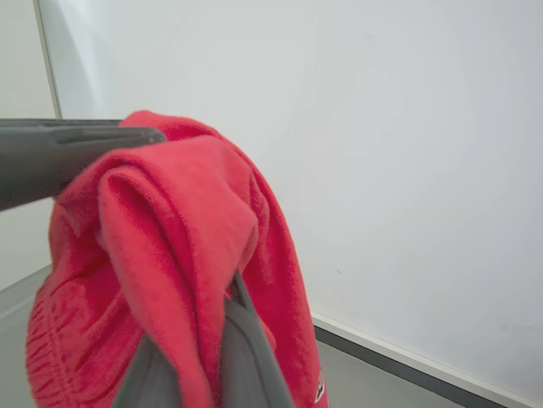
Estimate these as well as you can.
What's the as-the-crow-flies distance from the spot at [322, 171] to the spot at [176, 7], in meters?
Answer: Around 0.333 m.
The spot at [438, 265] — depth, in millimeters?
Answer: Around 468 mm.
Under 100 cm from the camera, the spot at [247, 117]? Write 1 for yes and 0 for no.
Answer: 1
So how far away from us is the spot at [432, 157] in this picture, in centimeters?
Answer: The camera is 43.3 cm from the spot at [432, 157].
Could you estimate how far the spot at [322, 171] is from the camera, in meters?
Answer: Around 0.498 m.
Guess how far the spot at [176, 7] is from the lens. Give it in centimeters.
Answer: Around 51.5 cm.
